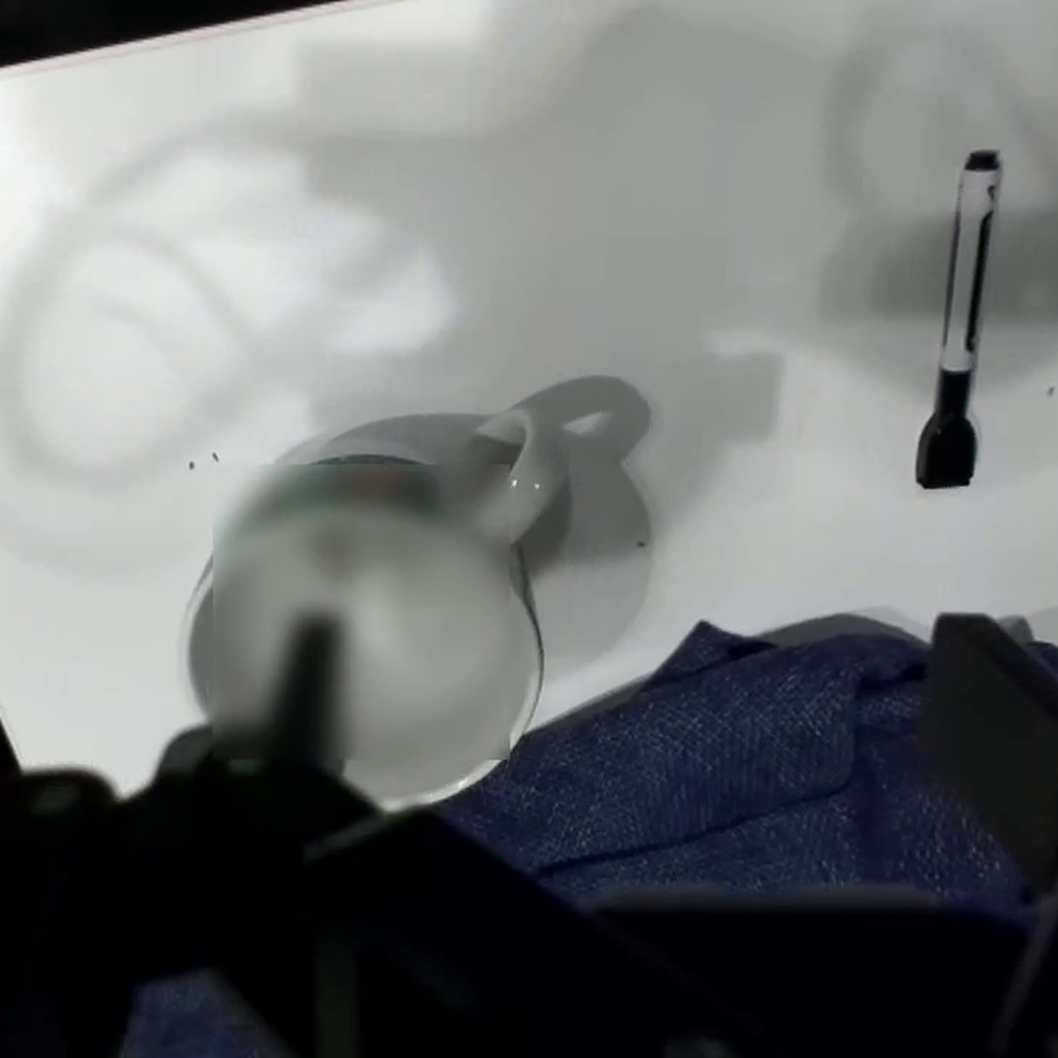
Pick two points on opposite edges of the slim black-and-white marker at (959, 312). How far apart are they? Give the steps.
True span: about 12.1 cm
Opposite edges: (944, 487), (973, 153)
Span in pixels = sqrt((973 - 944)^2 + (487 - 153)^2) = 335 px
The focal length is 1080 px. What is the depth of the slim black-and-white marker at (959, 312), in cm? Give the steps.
Distance = focal length * true span / span in pixels = 1080 * 12.1 / 335 = 39.0 cm
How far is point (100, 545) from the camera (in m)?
0.442
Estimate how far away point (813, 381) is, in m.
0.403
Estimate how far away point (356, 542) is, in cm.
33.9
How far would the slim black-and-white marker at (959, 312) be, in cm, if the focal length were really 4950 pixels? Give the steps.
Distance = focal length * true span / span in pixels = 4950 * 12.1 / 335 = 178.8 cm
